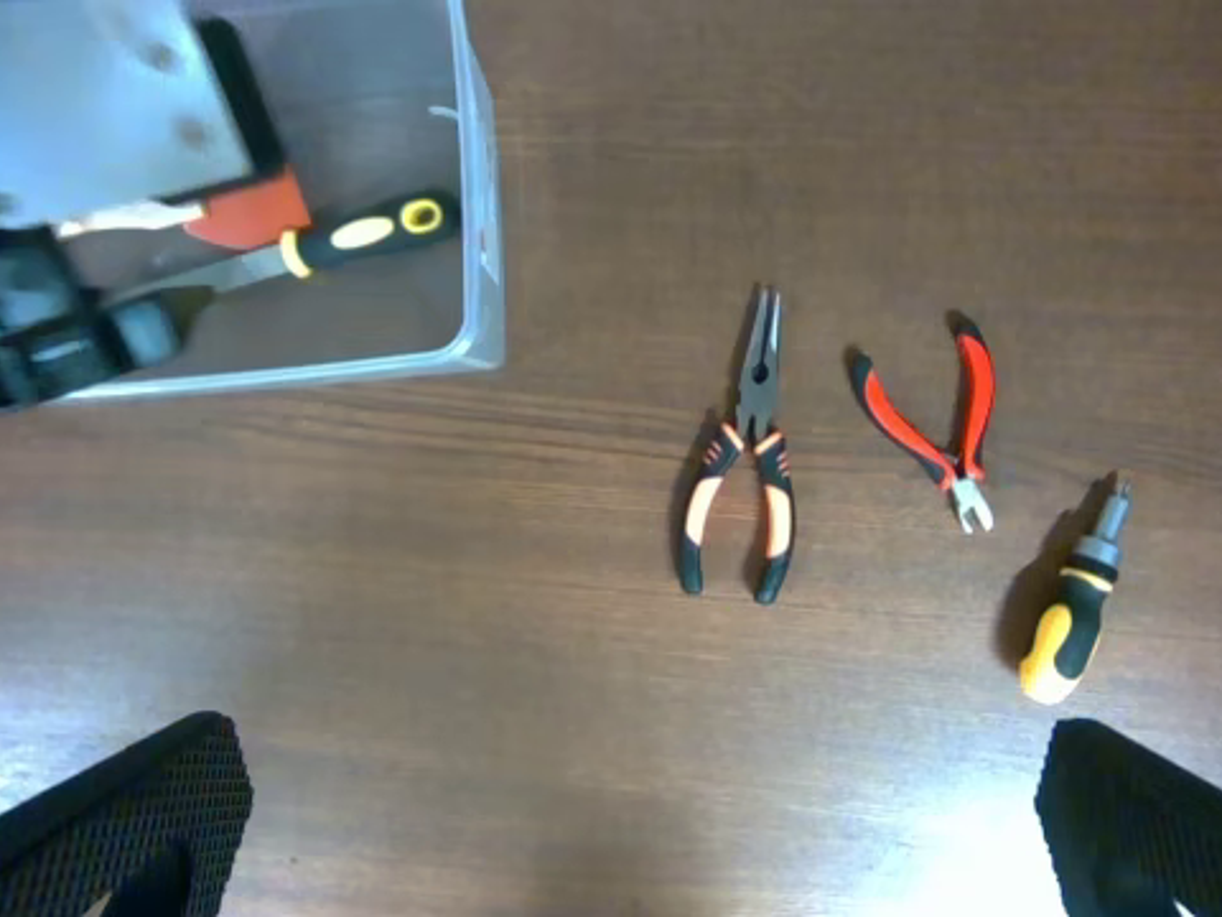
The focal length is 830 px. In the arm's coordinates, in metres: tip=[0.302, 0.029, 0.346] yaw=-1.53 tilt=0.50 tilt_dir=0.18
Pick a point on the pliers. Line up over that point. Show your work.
Pliers: at (754, 431)
Spot straight below the gripper: (693, 562)
Error right in the image ~ 0.033 m
Error up in the image ~ 0.070 m
Image right, in the arm's axes = (cos(yaw), sin(yaw)) = (cos(-1.53), sin(-1.53)) = (0.041, -0.999)
Image up, in the arm's axes = (-sin(yaw), cos(yaw)) = (0.999, 0.041)
Move = error right * image right + error up * image up = 0.033 * (0.041, -0.999) + 0.070 * (0.999, 0.041) = (0.071, -0.030) m
Goal = tip + move = (0.302, 0.029) + (0.071, -0.030) = (0.373, -0.001) m
Length of the move = sqrt(0.071**2 + (-0.030)**2) = 0.077 m
Already lined up (within 0.02 m)? 0.077 >= 0.02, so no
